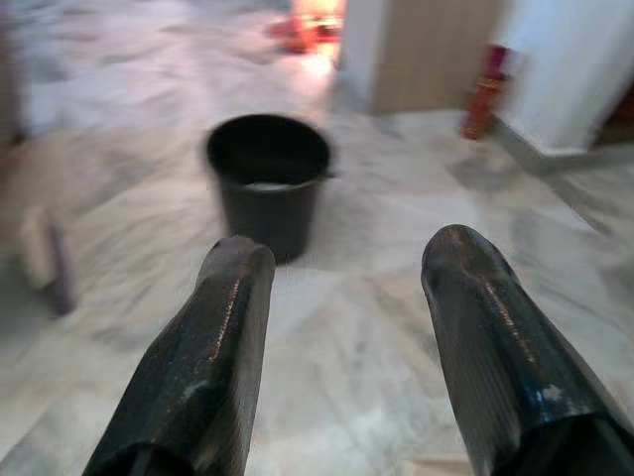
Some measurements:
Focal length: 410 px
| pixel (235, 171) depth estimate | 103.3 cm. |
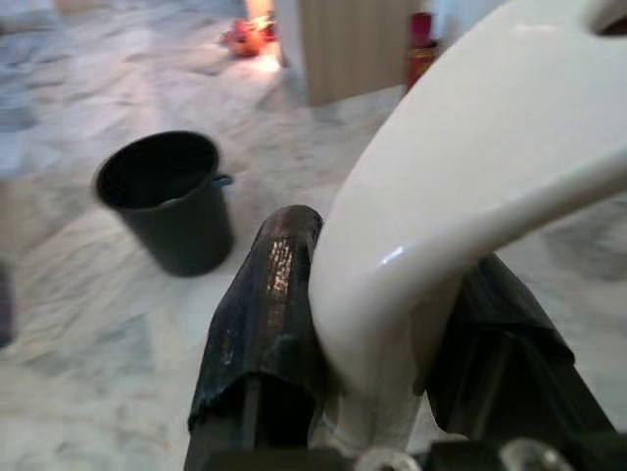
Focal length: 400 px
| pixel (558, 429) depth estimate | 6.7 cm. |
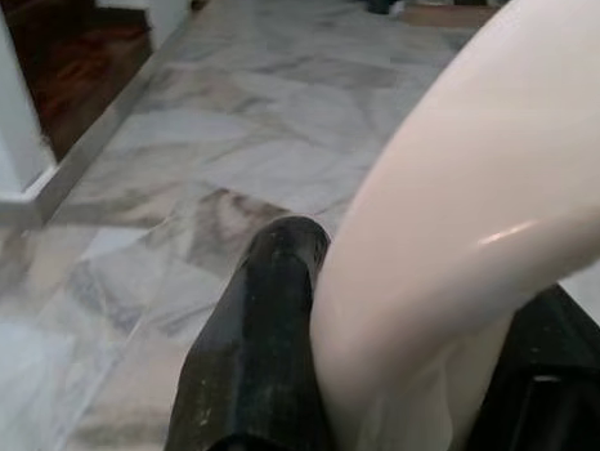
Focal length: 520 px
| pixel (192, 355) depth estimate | 6.8 cm. |
